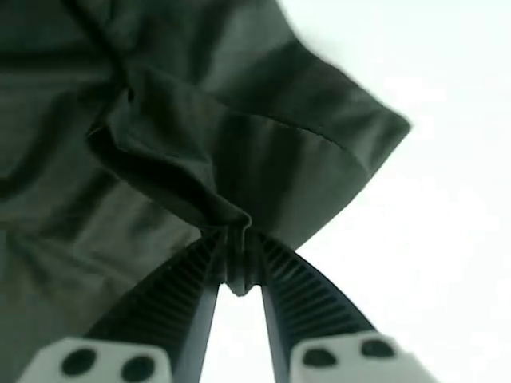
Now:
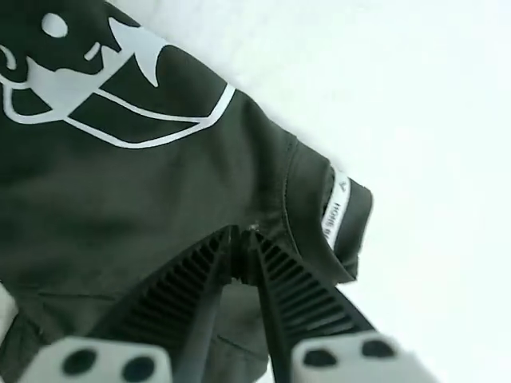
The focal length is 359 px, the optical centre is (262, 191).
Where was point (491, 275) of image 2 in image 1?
[380, 294]
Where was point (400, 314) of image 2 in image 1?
hidden
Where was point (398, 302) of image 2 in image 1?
hidden
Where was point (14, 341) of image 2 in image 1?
out of view
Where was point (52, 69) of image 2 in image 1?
out of view
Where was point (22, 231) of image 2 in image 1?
out of view
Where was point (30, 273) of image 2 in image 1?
out of view
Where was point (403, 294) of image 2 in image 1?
hidden
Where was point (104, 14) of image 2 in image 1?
out of view
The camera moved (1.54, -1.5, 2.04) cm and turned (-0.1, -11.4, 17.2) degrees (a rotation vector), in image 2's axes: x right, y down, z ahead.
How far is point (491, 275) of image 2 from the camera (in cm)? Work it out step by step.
Same point in image 1: (380, 294)
Lens distortion: small
Without the rotation = (380, 294) rotated by (0.1, 11.4, -17.2) degrees = (494, 249)
Shift in y = 249 - 275 = -26 px
Pixels from centre = 249 - 191 = 58 px
Depth = (focal length * move down - pixels from centre * move ahead) / shift = (359 * (-1.5) - 58 * 2.04) / (-26) = (-538.5 - 118.32) / (-26) = -656.82 / (-26) = 25.3 cm
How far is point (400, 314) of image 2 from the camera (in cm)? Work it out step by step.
Same point in image 1: hidden, so can't triangulate
Estimated depth: about 23.5 cm
